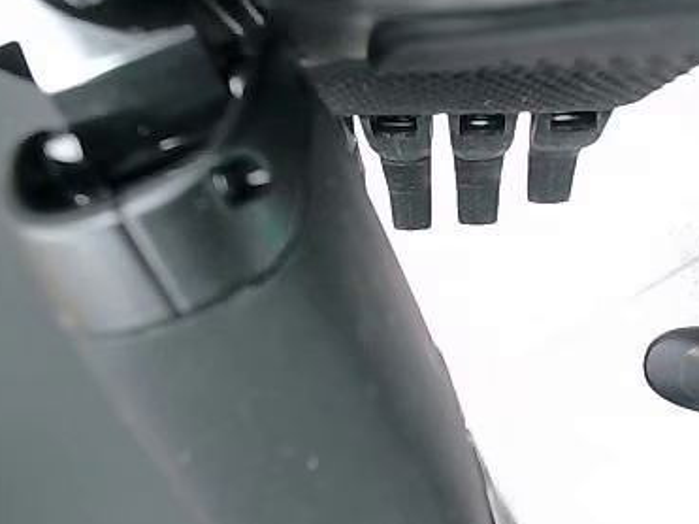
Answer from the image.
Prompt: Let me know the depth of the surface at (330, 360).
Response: 2.4 inches or so.

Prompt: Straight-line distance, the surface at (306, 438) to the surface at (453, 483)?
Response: My estimate is 1.0 inches.

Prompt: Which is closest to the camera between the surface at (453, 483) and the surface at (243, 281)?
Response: It's the surface at (243, 281).

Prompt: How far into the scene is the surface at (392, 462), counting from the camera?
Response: About 2.7 inches.

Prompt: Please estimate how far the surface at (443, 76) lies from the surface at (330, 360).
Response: ~1.6 inches

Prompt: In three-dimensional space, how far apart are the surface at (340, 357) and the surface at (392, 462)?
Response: Straight line: 0.7 inches.

